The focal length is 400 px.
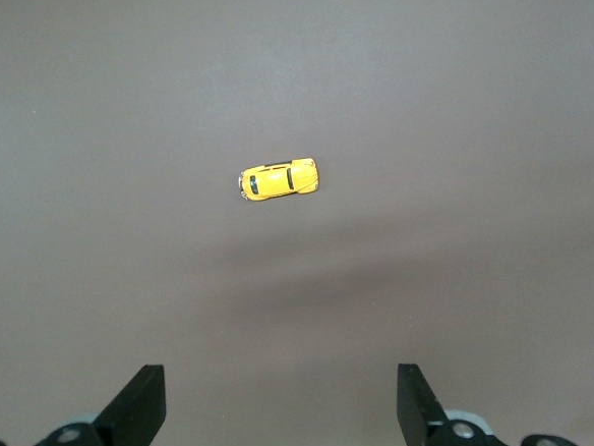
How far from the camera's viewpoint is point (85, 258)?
589 millimetres

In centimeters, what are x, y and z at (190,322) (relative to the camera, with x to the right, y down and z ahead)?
(-16.3, 15.2, 60.8)

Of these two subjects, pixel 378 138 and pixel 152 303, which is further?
pixel 152 303

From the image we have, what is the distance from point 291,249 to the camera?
582 mm

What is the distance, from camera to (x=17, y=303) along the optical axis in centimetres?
60.7

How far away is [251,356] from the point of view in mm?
619

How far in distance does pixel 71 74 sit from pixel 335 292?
0.477 meters

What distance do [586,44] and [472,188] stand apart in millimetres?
239

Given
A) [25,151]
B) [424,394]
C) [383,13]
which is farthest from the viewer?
[25,151]

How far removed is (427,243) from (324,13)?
349mm

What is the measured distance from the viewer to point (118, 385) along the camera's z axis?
631mm

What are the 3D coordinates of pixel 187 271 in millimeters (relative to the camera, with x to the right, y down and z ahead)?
(-162, 72, 591)

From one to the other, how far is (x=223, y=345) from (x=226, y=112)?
0.350 m

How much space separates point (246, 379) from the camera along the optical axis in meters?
0.627

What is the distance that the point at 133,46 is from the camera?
0.526m

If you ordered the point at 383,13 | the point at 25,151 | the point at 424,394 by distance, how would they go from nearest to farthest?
the point at 424,394, the point at 383,13, the point at 25,151

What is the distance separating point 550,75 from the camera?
0.524m

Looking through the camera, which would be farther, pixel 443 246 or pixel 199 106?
pixel 443 246

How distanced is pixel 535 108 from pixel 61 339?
779 millimetres

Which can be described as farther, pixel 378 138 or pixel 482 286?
pixel 482 286

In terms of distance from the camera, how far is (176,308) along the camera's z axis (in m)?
0.604

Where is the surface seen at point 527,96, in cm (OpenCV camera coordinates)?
(31.7, -17.4, 53.0)

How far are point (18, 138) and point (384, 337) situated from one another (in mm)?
604
